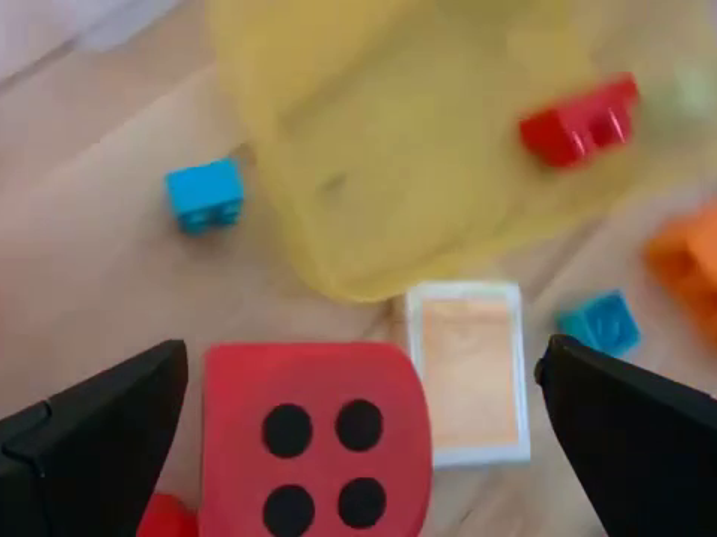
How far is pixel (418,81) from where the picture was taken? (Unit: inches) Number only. 10.6
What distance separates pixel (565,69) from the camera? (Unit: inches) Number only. 12.0
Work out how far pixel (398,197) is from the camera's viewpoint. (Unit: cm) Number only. 26.2
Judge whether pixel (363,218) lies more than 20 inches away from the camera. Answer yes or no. No
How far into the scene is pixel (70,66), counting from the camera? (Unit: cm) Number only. 22.0
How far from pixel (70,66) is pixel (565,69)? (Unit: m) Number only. 0.276
